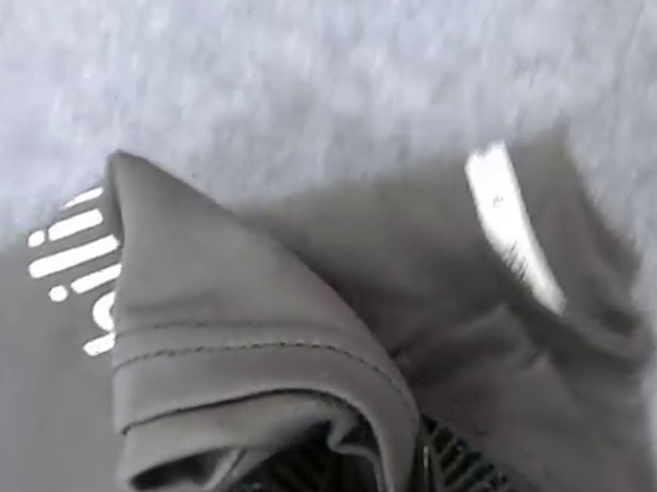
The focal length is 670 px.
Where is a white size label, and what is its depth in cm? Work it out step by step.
Position in the image: (490, 172)
Edges: (479, 152), (538, 300)
Span in the image = √((538 - 479)² + (300 - 152)²) = 159 px
Actual span ≈ 4.6 cm
Distance = focal length × actual span / span in the image = 670 × 4.6 / 159 = 19.4 cm
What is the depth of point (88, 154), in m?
0.18
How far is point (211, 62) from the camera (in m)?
0.18
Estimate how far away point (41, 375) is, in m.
0.17
